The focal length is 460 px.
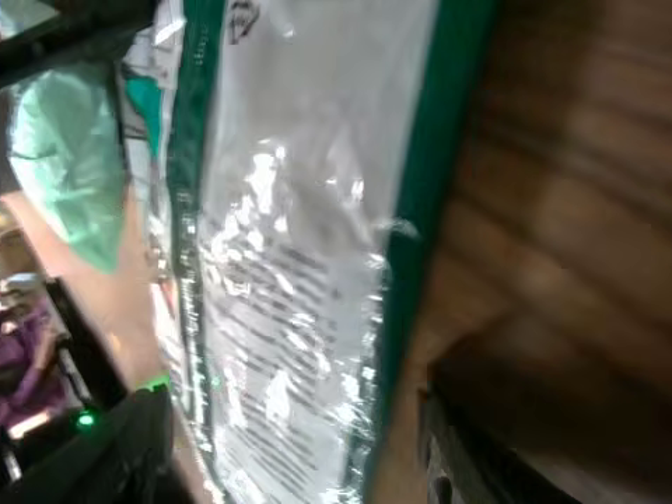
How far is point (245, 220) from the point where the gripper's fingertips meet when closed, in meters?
0.04

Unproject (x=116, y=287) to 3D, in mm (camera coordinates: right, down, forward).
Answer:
(-143, 23, 282)

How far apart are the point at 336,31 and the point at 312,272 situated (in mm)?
42

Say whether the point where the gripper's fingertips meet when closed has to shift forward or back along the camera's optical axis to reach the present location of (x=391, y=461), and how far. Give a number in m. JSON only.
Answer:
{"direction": "forward", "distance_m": 0.023}

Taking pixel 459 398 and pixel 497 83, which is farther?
pixel 459 398

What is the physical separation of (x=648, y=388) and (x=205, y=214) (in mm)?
87

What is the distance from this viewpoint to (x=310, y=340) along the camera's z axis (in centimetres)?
9.7

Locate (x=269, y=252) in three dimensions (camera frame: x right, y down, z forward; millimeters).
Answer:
(-14, 0, 94)

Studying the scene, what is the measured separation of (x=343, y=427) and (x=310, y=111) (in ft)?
0.23

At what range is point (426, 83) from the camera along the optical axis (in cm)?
6.5

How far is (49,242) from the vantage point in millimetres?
452

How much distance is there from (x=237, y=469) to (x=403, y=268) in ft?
0.33

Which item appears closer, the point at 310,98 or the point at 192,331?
the point at 310,98

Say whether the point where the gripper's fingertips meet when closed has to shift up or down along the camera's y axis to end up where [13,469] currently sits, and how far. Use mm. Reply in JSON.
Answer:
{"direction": "down", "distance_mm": 139}

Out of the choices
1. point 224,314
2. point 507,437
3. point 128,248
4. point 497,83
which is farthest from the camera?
point 128,248

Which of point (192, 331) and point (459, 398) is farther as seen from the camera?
point (192, 331)

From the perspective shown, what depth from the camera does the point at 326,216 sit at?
82 millimetres

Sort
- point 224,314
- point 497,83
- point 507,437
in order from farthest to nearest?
point 224,314, point 507,437, point 497,83

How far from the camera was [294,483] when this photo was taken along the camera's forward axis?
0.12 meters

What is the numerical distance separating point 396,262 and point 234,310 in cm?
4.7

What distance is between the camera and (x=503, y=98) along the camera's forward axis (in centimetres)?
6.6

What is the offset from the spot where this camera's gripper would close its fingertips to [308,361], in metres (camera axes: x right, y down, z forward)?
(0.004, -0.010, 0.005)

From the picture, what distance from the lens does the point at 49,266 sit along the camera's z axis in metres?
0.52

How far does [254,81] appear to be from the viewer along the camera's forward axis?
82 millimetres

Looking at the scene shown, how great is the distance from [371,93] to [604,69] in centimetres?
2.9

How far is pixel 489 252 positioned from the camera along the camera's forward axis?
0.08 meters

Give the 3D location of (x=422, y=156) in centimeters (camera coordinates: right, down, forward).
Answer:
(1.3, -1.5, 7.1)
